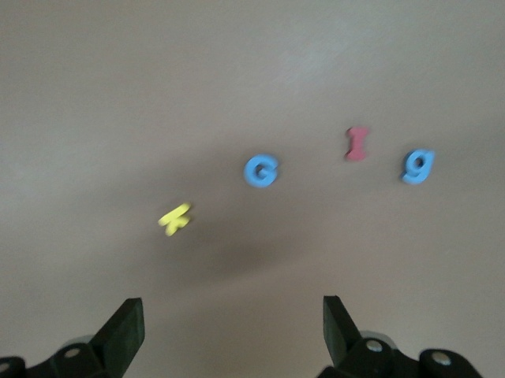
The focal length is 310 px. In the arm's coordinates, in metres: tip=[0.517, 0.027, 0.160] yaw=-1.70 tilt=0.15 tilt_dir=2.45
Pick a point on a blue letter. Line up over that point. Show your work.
Blue letter: pixel (420, 159)
Going straight down, the gripper lands at: (254, 208)
Gap right in the picture ≈ 0.163 m
Gap up in the picture ≈ 0.052 m
Picture right, in the arm's axes = (cos(yaw), sin(yaw)) = (cos(-1.70), sin(-1.70)) = (-0.129, -0.992)
Picture up, in the arm's axes = (-sin(yaw), cos(yaw)) = (0.992, -0.129)
Move = gap right × picture right + gap up × picture up = 0.163 × (-0.129, -0.992) + 0.052 × (0.992, -0.129) = (0.031, -0.168) m
Goal = tip + move = (0.517, 0.027) + (0.031, -0.168) = (0.548, -0.141) m
Length of the move = √(0.031² + (-0.168)²) = 0.171 m
Already lined up (within 0.02 m)? 0.171 ≥ 0.02, so no
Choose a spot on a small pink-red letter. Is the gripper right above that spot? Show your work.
Small pink-red letter: pixel (357, 134)
Going straight down, the gripper lands at: (254, 208)
Gap right in the picture ≈ 0.099 m
Gap up in the picture ≈ 0.077 m
Picture right, in the arm's axes = (cos(yaw), sin(yaw)) = (cos(-1.70), sin(-1.70)) = (-0.129, -0.992)
Picture up, in the arm's axes = (-sin(yaw), cos(yaw)) = (0.992, -0.129)
Move = gap right × picture right + gap up × picture up = 0.099 × (-0.129, -0.992) + 0.077 × (0.992, -0.129) = (0.064, -0.108) m
Goal = tip + move = (0.517, 0.027) + (0.064, -0.108) = (0.581, -0.081) m
Length of the move = √(0.064² + (-0.108)²) = 0.126 m
Lined up (within 0.02 m)? 0.126 ≥ 0.02, so no
